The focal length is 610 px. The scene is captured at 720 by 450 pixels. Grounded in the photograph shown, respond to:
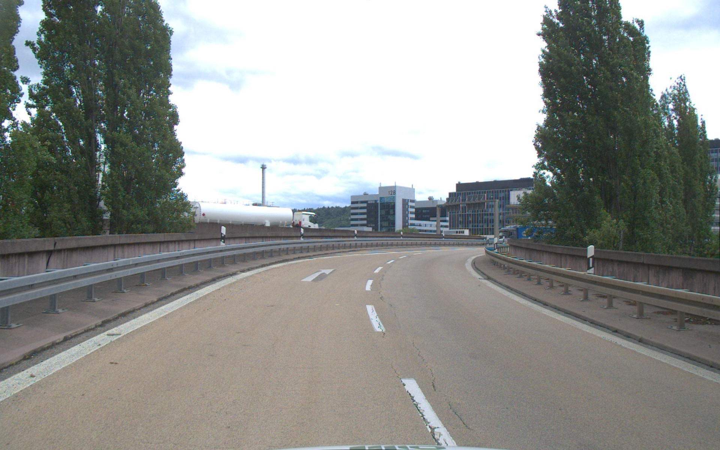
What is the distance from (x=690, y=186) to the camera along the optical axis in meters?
54.5

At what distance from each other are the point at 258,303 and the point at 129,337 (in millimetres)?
3916

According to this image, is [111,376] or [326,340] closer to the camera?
[111,376]

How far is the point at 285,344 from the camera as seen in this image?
25.7 ft

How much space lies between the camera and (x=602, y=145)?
26.0 meters

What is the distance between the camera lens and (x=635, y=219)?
2771 cm

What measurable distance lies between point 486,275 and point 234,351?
1601cm

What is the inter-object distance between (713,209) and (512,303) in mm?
61485

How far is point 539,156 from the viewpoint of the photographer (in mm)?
29649

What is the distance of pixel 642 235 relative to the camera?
26570 mm

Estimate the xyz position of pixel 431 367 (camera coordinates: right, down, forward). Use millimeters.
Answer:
(737, 1573, 6849)

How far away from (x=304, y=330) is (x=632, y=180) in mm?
22294

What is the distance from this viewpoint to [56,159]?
27.8 metres

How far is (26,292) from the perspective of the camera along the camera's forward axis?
757 cm

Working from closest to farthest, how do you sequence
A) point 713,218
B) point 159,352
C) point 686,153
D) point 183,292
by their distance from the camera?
point 159,352, point 183,292, point 686,153, point 713,218

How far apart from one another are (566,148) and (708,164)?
47949 millimetres

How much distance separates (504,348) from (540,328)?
7.25 feet

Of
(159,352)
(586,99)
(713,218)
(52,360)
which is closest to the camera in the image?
(52,360)

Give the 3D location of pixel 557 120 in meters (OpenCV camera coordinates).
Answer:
(8.48, -4.23, 26.80)

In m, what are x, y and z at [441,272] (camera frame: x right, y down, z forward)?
(2.82, 1.83, 22.70)

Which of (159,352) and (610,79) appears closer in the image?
(159,352)

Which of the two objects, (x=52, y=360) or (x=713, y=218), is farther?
(x=713, y=218)

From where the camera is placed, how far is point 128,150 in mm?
28499
